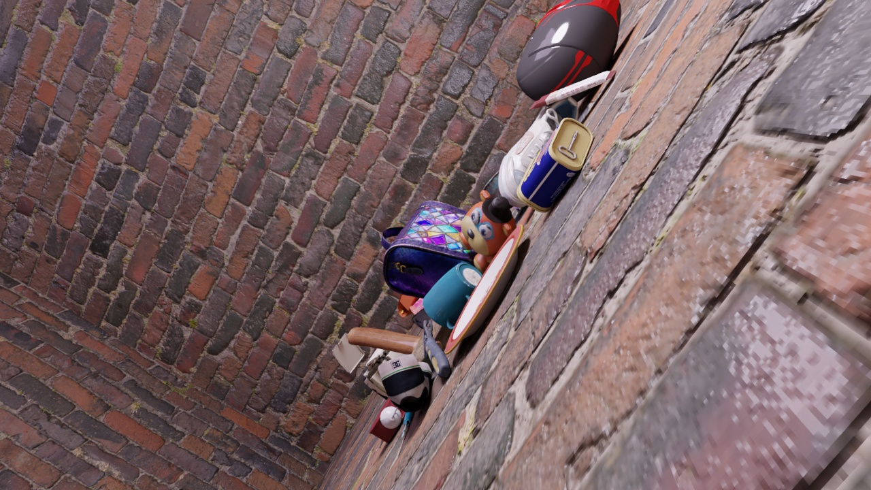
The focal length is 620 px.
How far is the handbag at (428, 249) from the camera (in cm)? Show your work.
Opposite edges: (423, 202), (423, 297)
Real size ≈ 20.0 cm
Apparent size = 297 − 202 = 95 px
Depth = focal length × real size ÷ apparent size = 620 × 20.0 ÷ 95 = 130.5 cm
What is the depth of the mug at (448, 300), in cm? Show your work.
Opposite edges: (467, 263), (434, 321)
Real size ≈ 12.2 cm
Apparent size = √((467 − 434)² + (321 − 263)²) = 67 px
Depth = focal length × real size ÷ apparent size = 620 × 12.2 ÷ 67 = 112.9 cm
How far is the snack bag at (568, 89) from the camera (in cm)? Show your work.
Opposite edges: (530, 107), (614, 73)
Real size ≈ 16.5 cm
Apparent size = √((614 − 530)² + (107 − 73)²) = 91 px
Depth = focal length × real size ÷ apparent size = 620 × 16.5 ÷ 91 = 112.4 cm
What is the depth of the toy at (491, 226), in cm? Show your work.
Opposite edges: (481, 190), (484, 271)
Real size ≈ 14.6 cm
Apparent size = √((484 − 481)² + (271 − 190)²) = 81 px
Depth = focal length × real size ÷ apparent size = 620 × 14.6 ÷ 81 = 111.8 cm
